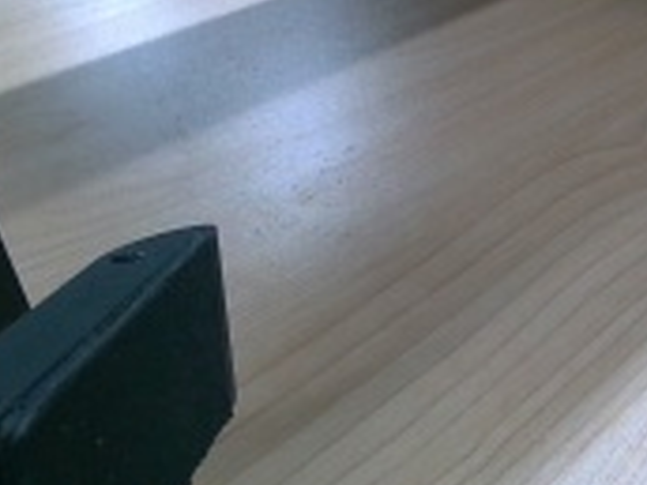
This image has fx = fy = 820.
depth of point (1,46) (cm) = 35.2
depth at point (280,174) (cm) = 27.3
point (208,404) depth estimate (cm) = 9.8
